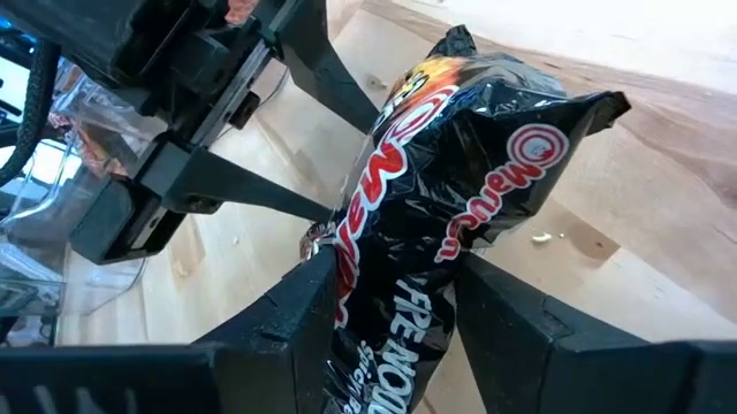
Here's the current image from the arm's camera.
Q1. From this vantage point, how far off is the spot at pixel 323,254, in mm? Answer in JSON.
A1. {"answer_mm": 99}

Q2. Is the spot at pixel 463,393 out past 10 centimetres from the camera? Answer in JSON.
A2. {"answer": true}

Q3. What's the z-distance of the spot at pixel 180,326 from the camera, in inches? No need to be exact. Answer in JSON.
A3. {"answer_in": 11}

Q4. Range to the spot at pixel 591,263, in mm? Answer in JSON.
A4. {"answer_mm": 120}

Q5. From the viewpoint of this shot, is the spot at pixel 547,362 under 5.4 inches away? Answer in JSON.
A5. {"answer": true}

